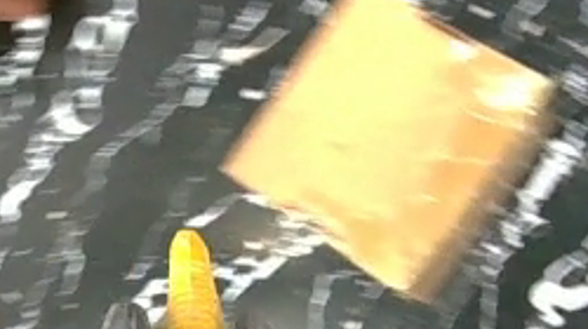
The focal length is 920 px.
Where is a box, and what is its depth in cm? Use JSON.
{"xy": [396, 132], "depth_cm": 41.5}
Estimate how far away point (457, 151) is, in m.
0.404
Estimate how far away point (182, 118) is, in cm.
51.9
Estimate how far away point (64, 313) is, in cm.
52.4
